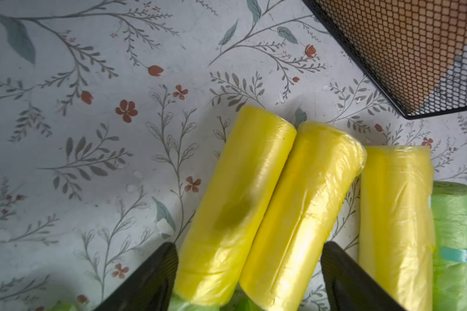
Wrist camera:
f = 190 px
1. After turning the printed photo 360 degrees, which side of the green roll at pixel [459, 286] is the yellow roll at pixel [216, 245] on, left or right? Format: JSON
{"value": "left"}
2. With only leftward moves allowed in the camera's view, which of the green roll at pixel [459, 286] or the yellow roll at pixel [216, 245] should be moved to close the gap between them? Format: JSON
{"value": "the green roll"}
